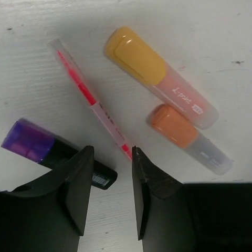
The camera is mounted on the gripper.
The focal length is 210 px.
Q1. Do I correct left or right to get aligned with the thin pink pen @ 89,100?
A1. The answer is left.

Q2. My fingers vs the purple-black highlighter @ 34,144: how far apart, left to right?
A2. 61 mm to the left or so.

Q3. Compute the depth of the purple-black highlighter @ 34,144 in camera coordinates.
A3. 160 mm, roughly.

Q4. Along the gripper's pointing direction, would the thin pink pen @ 89,100 lie beyond a 80 mm advance? Return a boolean.
A4. False

